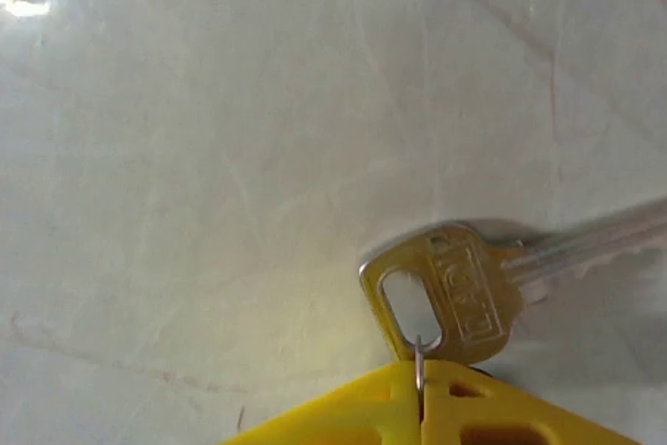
> Give me the side offset to the brass-headed key at [454, 293], measured from the fingertips. Measure in centimeters.
0.5 cm to the right
> How far is it, along the gripper's heading, from the fingertips to the brass-headed key at [454, 293] (centimeters)?
0.5 cm
